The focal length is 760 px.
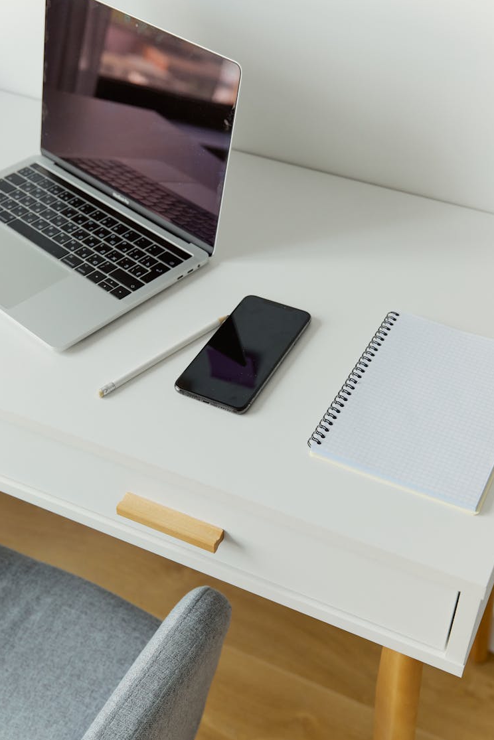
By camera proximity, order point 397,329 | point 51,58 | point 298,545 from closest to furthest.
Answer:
point 298,545 < point 397,329 < point 51,58

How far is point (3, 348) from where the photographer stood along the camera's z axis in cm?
73

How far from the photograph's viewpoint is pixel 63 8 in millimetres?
867

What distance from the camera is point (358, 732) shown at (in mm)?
1130

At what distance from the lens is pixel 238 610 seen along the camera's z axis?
1281mm

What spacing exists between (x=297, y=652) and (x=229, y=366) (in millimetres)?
702

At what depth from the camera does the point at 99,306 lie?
2.50 ft

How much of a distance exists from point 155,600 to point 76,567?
0.16 meters

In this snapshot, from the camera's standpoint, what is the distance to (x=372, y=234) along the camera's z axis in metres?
0.90

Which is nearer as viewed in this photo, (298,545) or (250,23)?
(298,545)

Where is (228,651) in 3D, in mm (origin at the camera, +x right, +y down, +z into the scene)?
(-29, 454, 1231)

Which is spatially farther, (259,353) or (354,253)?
(354,253)

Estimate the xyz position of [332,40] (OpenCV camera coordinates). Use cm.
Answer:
(10, -39, 90)

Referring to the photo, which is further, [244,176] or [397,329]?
[244,176]

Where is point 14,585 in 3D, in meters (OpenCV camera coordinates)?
(-0.26, 0.24, 0.85)

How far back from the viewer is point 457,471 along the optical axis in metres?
0.61

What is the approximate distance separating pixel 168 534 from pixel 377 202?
0.51 metres

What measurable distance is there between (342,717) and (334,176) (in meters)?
0.79

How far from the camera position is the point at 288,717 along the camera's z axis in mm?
1151

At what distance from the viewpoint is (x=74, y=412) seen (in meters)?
0.66

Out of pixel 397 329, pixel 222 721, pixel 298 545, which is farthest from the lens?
pixel 222 721

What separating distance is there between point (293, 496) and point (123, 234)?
0.39 metres

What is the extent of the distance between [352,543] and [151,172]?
49cm
